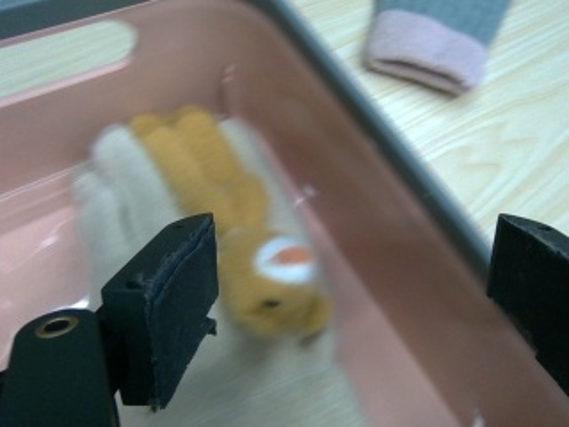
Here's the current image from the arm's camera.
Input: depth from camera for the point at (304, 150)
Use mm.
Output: 190
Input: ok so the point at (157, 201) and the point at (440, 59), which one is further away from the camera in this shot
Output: point at (440, 59)
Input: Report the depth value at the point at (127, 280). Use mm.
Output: 69
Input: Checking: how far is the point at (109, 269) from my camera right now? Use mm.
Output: 180
